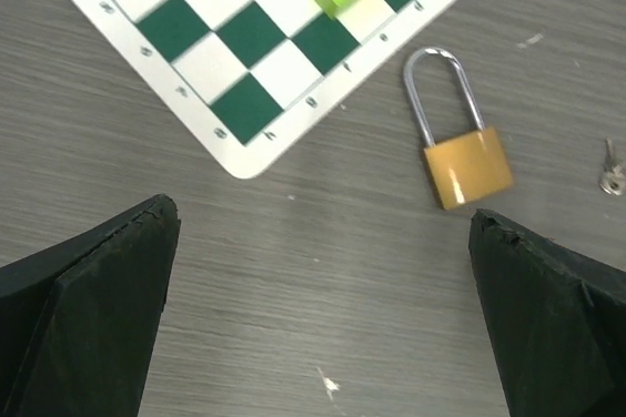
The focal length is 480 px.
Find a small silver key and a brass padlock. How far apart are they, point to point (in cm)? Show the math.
Small silver key: at (618, 173), depth ≈ 36.9 cm
Brass padlock: at (468, 166), depth ≈ 33.4 cm
Offset in the image plane ≈ 12.6 cm
Depth offset = 36.9 − 33.4 = 3.5 cm
Total distance = √(offset in the image plane² + depth offset²) = √(12.6² + 3.5²) = 13.1 cm
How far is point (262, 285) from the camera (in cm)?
31.7
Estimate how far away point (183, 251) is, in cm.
31.1
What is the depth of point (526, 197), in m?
0.356
